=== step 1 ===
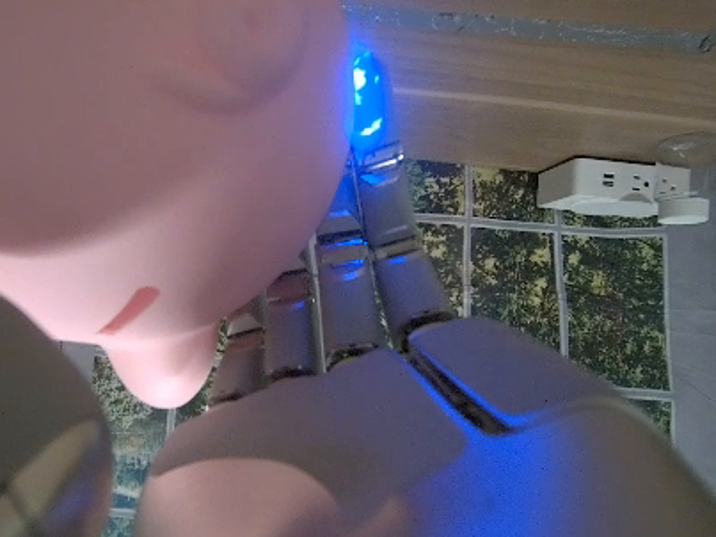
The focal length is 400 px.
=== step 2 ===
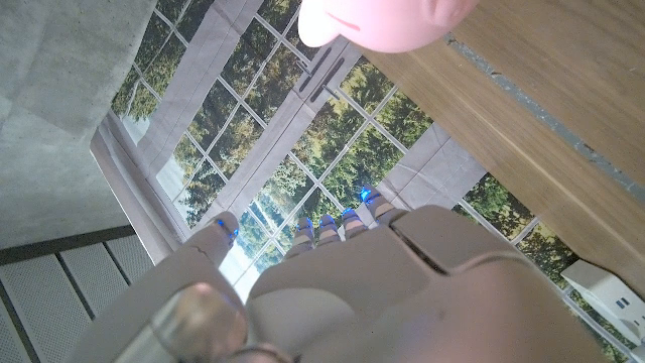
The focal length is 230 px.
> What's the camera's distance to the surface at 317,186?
23.4 inches
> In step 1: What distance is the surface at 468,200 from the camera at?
24.4 inches
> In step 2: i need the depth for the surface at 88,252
48.4 inches
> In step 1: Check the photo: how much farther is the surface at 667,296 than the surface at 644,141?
5.3 inches
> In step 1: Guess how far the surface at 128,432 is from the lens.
18.9 inches
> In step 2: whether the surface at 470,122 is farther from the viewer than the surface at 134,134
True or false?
False
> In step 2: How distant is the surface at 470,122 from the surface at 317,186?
13.7 inches
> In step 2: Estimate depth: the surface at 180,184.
29.4 inches
